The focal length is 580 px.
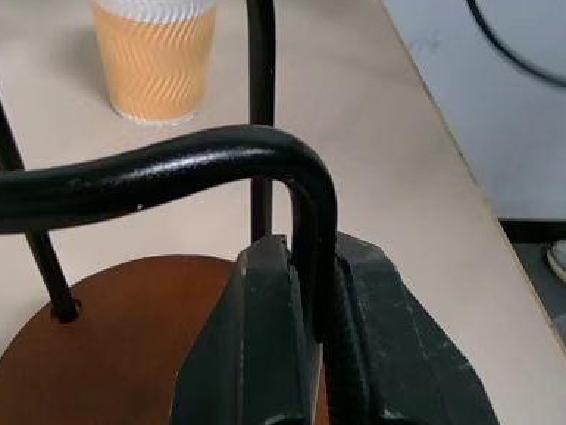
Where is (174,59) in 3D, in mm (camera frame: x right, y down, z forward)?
(-56, -78, 292)

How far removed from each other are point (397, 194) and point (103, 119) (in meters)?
0.17

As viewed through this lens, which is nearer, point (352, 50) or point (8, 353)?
point (8, 353)

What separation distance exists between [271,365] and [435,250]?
22.9cm

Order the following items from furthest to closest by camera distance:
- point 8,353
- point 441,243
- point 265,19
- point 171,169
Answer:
point 441,243
point 8,353
point 265,19
point 171,169

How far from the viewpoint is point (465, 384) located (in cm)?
6.6

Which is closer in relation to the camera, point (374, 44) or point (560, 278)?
point (374, 44)

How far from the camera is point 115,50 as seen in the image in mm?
287

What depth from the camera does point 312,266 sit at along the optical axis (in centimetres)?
8.1

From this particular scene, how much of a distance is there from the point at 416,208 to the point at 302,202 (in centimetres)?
23.4

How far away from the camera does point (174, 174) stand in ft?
0.20

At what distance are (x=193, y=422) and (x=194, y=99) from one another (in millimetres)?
279

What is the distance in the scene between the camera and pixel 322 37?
15.87 inches

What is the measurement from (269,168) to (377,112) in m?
0.29

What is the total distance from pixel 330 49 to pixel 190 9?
0.465 ft

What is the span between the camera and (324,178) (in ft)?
0.24

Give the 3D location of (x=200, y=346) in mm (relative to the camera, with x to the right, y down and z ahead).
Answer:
(-10, 16, 71)

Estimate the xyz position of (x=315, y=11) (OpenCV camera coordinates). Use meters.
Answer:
(0.023, -0.149, 0.429)

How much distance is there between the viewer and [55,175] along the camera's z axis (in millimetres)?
59

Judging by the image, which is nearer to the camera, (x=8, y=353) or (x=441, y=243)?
(x=8, y=353)

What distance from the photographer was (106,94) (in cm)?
33.2

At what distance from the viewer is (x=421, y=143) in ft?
1.10

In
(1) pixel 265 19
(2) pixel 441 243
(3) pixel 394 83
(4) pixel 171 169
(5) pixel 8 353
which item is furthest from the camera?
(3) pixel 394 83
